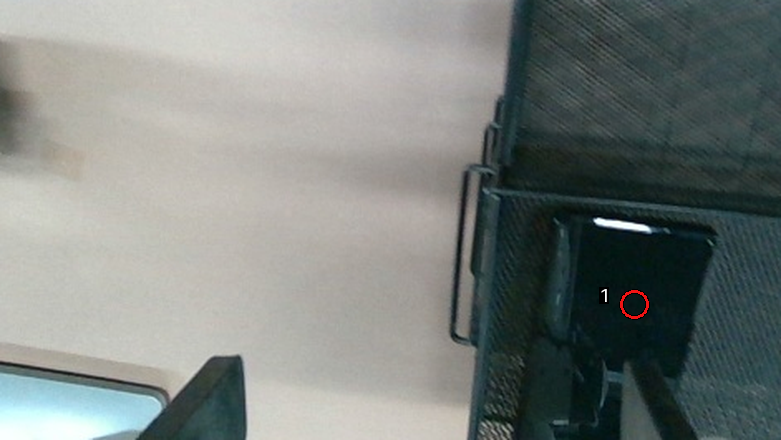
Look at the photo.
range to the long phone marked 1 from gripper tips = 14.4 centimeters
